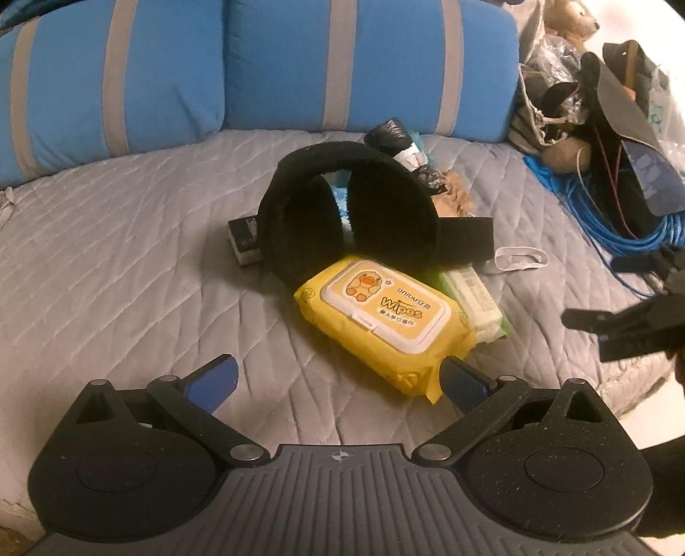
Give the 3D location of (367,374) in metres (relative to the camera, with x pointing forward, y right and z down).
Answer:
(0.236, 0.021, 0.069)

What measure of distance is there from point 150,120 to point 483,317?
1.748 ft

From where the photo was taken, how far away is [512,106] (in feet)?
1.70

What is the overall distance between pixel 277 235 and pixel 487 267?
23.0cm

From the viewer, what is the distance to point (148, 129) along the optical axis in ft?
1.31

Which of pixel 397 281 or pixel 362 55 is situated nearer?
pixel 397 281

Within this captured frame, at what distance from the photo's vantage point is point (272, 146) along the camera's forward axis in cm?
45.2

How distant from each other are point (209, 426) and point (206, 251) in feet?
0.86

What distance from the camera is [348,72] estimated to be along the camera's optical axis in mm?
434

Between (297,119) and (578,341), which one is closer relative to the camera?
(578,341)

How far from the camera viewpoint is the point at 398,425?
0.698ft

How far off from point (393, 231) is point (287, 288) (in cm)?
10.5

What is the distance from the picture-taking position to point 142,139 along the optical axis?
410mm

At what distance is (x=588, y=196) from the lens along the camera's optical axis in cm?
45.0

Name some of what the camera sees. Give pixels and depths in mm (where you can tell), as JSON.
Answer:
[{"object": "yellow wipes pack", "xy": [377, 317], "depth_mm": 222}, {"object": "pack stand black earmuffs", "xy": [343, 214]}, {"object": "grey quilted bed", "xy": [107, 265], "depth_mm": 272}]

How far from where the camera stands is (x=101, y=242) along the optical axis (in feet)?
0.96

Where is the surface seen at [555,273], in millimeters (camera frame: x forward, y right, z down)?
(335, 272, -13)

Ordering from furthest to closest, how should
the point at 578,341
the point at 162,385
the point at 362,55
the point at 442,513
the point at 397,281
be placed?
the point at 362,55
the point at 578,341
the point at 397,281
the point at 162,385
the point at 442,513
